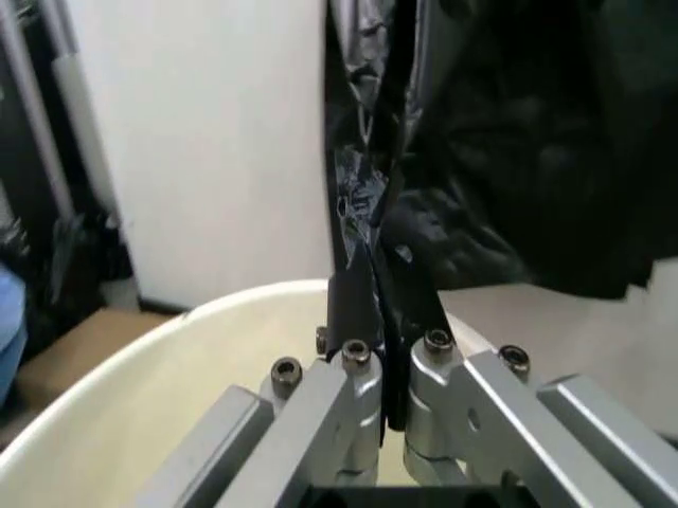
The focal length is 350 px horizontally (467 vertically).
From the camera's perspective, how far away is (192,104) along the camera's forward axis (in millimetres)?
587

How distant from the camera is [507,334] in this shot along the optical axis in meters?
0.445

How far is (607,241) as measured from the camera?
31.1 cm

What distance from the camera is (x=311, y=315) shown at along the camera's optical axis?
26.5 centimetres

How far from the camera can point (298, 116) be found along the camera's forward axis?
50.0cm

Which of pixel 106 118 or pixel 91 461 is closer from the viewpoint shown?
pixel 91 461

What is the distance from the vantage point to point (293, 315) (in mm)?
268

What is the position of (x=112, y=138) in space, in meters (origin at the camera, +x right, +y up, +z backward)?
(-0.462, 0.185, -0.717)

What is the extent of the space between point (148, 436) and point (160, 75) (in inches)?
20.75

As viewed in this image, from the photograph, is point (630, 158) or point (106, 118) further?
point (106, 118)

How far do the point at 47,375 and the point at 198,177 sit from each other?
1.259 ft

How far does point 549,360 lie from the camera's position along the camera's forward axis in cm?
43.1

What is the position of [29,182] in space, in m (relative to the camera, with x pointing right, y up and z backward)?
(-0.880, 0.159, -0.988)

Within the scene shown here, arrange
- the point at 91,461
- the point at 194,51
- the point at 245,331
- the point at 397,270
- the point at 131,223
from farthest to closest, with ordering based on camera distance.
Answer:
the point at 131,223 > the point at 194,51 > the point at 245,331 > the point at 91,461 > the point at 397,270

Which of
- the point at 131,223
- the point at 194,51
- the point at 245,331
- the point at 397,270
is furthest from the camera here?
the point at 131,223

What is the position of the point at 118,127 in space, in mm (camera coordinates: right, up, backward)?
(-440, 196, -698)

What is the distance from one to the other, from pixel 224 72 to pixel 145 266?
44.2cm

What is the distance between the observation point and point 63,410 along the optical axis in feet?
0.622

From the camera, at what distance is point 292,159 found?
52.7cm

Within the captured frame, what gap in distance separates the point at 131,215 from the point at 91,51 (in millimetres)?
253

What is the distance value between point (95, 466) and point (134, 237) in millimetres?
680

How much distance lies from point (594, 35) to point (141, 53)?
2.163ft
